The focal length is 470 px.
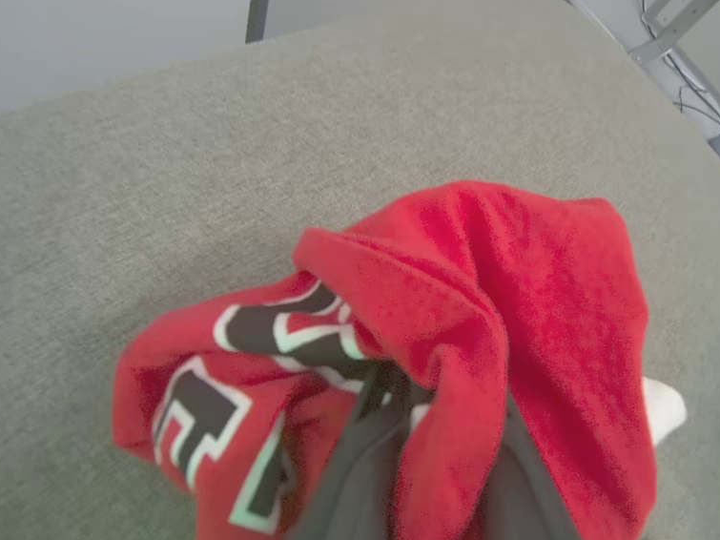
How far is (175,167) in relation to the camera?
0.23 meters

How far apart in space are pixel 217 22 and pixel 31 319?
12.34 inches

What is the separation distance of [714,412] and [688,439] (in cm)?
4.0

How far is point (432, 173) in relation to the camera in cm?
27.0

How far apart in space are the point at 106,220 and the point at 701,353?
0.35m

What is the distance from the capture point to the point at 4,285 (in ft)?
0.60

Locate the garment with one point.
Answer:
[558,320]

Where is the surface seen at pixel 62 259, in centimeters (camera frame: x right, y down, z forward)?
(-10.9, -0.4, 19.2)

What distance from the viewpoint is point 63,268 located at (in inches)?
7.49

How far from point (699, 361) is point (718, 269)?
0.338 ft

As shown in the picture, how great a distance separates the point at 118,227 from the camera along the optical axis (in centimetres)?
20.4

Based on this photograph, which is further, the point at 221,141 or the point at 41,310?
the point at 221,141

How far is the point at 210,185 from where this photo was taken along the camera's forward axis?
0.23m

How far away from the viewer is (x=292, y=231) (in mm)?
224

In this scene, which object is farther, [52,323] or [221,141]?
[221,141]

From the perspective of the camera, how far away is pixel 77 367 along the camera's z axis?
0.17 meters

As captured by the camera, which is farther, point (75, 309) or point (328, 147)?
point (328, 147)

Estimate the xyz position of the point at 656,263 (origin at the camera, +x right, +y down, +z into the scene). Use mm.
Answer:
(211, -4, 306)
